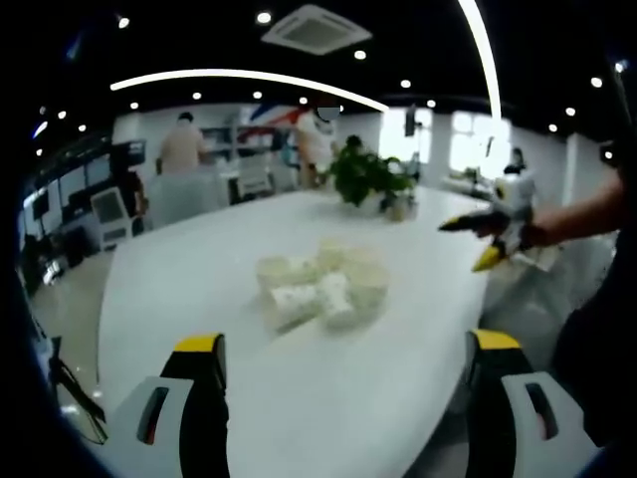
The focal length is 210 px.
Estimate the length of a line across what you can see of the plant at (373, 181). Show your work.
Actual size ~ 30.1 cm
Edge pixels: (335, 160), (396, 194)
Apparent size = sqrt((396 - 335)**2 + (194 - 160)**2) = 70 px
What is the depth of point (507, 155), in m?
3.52
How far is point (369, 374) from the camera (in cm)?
26.9
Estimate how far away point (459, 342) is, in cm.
31.4
